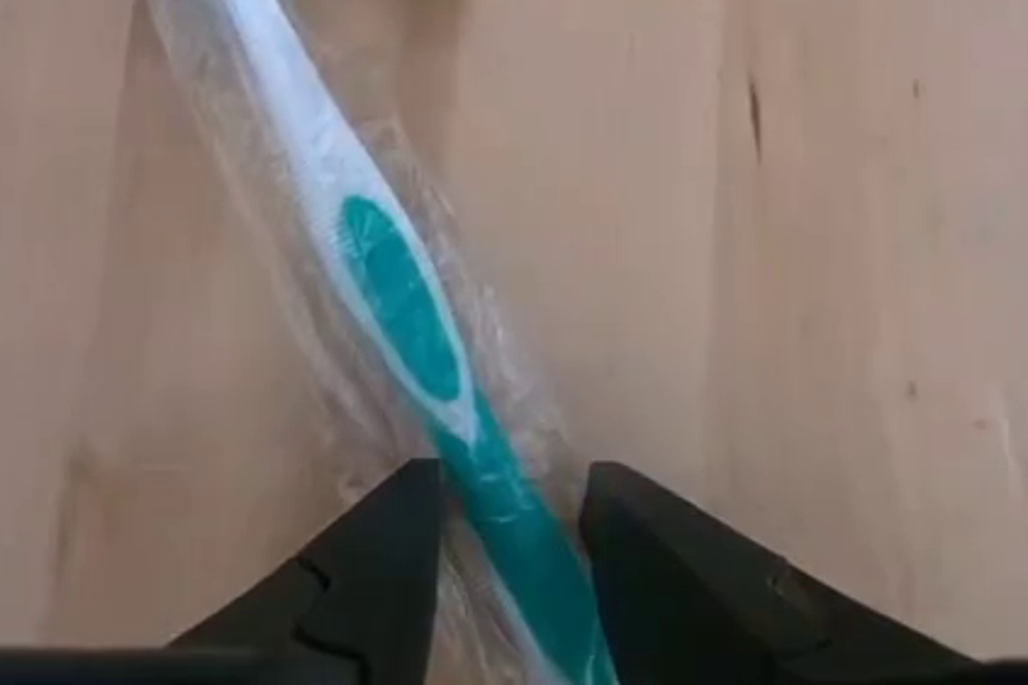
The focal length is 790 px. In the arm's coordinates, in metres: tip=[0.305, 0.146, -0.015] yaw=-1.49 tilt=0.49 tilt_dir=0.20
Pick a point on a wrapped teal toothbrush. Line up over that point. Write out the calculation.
Wrapped teal toothbrush: pixel (417, 352)
Spot straight below the gripper: (535, 489)
Gap right in the image ≈ -0.015 m
Gap up in the image ≈ 0.017 m
Image right, in the arm's axes = (cos(yaw), sin(yaw)) = (cos(-1.49), sin(-1.49)) = (0.081, -0.997)
Image up, in the arm's axes = (-sin(yaw), cos(yaw)) = (0.997, 0.081)
Move = gap right × image right + gap up × image up = -0.015 × (0.081, -0.997) + 0.017 × (0.997, 0.081) = (0.016, 0.016) m
New position = tip + move = (0.305, 0.146) + (0.016, 0.016) = (0.321, 0.162) m
Distance to move = √(0.016² + 0.016²) = 0.023 m
Lined up before the move (within 0.02 m)? 0.023 ≥ 0.02, so no
